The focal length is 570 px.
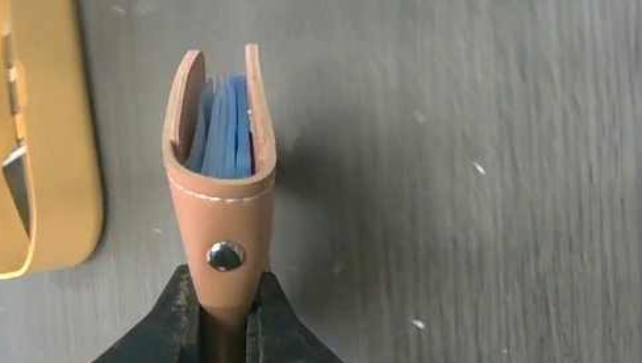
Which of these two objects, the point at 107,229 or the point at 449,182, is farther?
the point at 107,229

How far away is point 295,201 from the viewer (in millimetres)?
203

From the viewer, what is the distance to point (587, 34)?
0.140 m

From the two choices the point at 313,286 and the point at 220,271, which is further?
the point at 313,286

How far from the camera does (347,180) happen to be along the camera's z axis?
18.7 centimetres

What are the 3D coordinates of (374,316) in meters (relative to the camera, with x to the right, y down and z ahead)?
(0.016, 0.043, 0.183)

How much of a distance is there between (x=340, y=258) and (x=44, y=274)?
0.261m

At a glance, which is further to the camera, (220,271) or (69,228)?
(69,228)

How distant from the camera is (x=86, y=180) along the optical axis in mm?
284

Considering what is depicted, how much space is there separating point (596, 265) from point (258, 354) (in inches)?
3.55

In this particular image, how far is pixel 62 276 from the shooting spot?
0.341 metres

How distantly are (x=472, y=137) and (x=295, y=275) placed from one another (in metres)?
0.081

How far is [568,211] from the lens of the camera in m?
0.145

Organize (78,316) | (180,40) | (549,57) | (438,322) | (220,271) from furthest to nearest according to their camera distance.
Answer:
(78,316), (180,40), (438,322), (549,57), (220,271)

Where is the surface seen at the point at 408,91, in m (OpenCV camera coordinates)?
(0.024, -0.026, 0.171)

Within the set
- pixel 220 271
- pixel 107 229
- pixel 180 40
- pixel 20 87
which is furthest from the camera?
pixel 107 229

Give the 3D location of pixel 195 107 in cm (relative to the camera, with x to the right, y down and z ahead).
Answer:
(-2.7, -1.6, 11.9)

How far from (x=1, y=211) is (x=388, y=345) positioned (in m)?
0.273

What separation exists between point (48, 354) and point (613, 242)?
357mm

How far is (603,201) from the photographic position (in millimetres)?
140

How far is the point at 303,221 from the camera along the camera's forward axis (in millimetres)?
201

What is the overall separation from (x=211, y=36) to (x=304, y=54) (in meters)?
0.053

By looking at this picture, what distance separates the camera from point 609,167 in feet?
0.454
